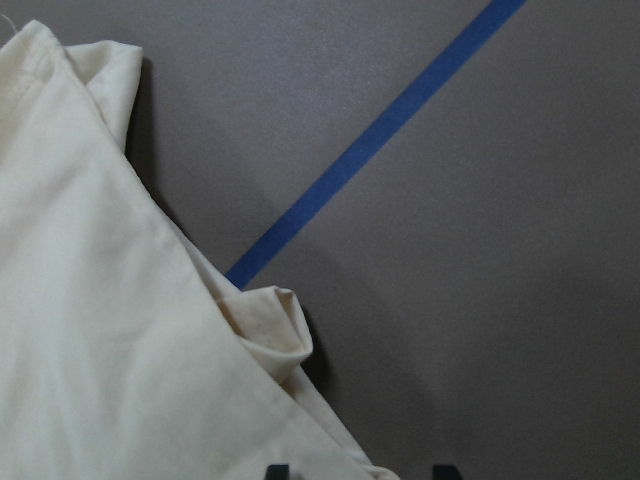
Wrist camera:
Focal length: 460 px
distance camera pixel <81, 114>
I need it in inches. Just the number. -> 8.1
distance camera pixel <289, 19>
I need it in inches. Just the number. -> 8.1
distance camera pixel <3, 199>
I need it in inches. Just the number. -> 8.5
